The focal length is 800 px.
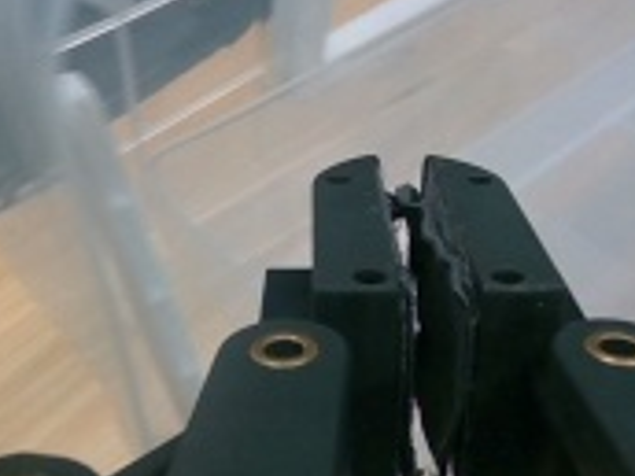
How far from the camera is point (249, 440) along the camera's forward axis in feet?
0.21

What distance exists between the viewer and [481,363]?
0.08 metres

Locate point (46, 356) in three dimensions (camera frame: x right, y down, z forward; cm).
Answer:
(-12.6, 5.5, 37.6)

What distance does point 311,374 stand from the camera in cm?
7.3

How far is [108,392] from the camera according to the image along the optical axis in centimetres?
35.5

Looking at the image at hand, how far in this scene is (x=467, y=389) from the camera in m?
0.09

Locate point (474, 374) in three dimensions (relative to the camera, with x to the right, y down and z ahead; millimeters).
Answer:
(17, 14, 84)

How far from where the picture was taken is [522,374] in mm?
83

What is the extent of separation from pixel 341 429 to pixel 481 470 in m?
0.03

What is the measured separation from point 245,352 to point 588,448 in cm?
3.2

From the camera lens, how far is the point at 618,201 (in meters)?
0.39

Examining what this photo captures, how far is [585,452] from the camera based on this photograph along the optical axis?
6.5cm

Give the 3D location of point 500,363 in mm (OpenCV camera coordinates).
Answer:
(19, 13, 83)

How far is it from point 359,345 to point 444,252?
0.67 inches

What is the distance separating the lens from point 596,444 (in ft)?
0.21
